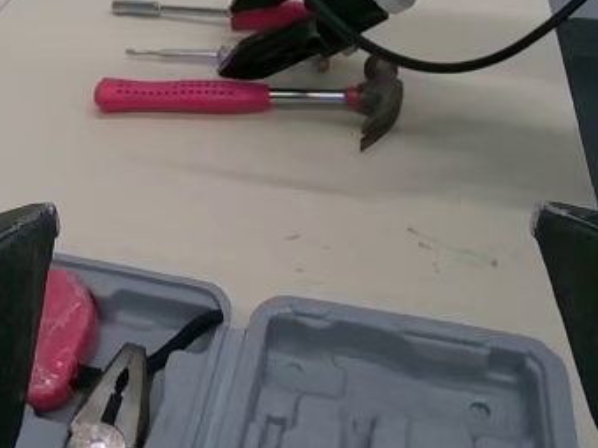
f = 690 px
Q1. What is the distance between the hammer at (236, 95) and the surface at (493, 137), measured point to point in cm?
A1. 14.6 cm.

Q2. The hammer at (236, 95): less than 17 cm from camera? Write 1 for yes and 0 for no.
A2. 0

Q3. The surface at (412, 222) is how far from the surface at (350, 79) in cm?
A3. 12.0 cm.

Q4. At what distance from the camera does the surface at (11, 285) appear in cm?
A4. 8.1 cm.

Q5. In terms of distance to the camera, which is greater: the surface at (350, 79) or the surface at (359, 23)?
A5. The surface at (350, 79).

